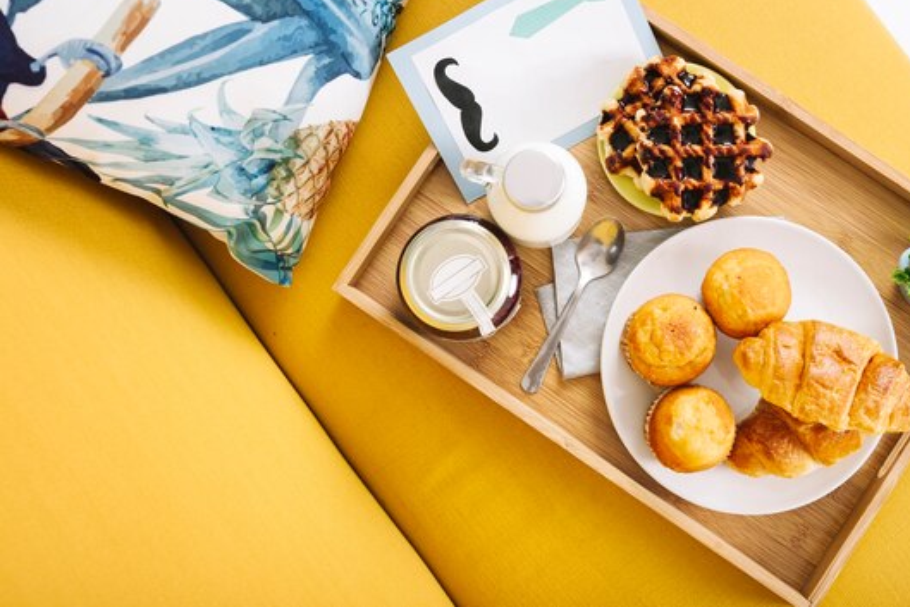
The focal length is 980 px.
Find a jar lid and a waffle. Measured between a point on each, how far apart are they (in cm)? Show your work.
Jar lid: pixel (460, 277), depth ≈ 67.9 cm
Waffle: pixel (683, 140), depth ≈ 68.0 cm
Offset across the image ≈ 18.2 cm
Depth offset = 68.0 − 67.9 = 0.1 cm
Total distance = √(offset across the image² + depth offset²) = √(18.2² + 0.1²) = 18.2 cm
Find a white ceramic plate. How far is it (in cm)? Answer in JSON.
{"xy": [812, 300], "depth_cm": 70.7}
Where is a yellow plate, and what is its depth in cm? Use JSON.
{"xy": [627, 181], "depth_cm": 71.1}
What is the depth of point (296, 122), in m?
0.67
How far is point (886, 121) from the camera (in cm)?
75.5
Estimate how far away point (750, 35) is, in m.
0.76
